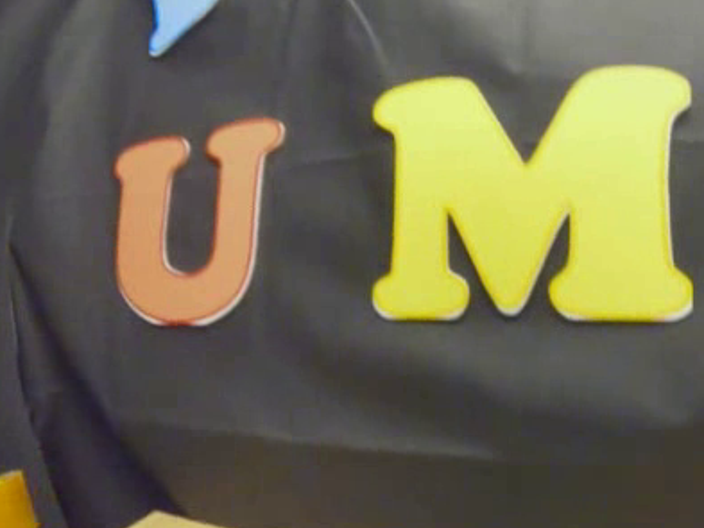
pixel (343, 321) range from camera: 68 cm
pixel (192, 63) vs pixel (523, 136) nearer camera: pixel (523, 136)
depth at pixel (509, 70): 61 cm
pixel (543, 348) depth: 57 cm
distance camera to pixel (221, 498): 78 cm
